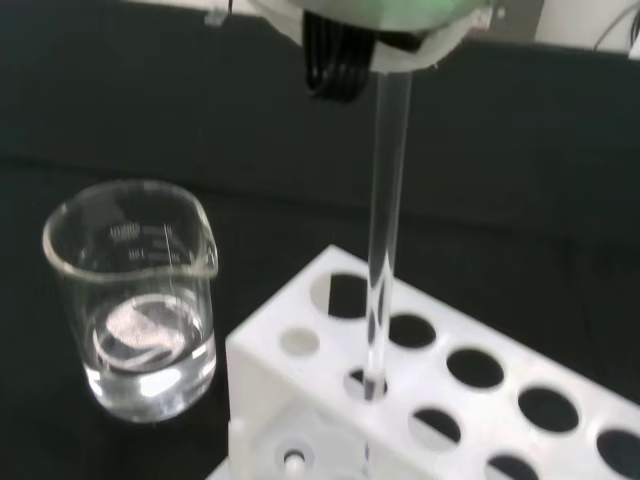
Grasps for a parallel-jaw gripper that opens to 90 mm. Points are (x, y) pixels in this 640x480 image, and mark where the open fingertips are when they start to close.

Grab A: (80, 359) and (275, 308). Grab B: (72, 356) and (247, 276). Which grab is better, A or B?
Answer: B

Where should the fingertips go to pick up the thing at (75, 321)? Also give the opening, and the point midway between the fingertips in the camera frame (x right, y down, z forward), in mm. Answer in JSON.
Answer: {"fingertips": [[31, 295], [234, 256]], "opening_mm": 90, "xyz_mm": [-85, 16, 282]}

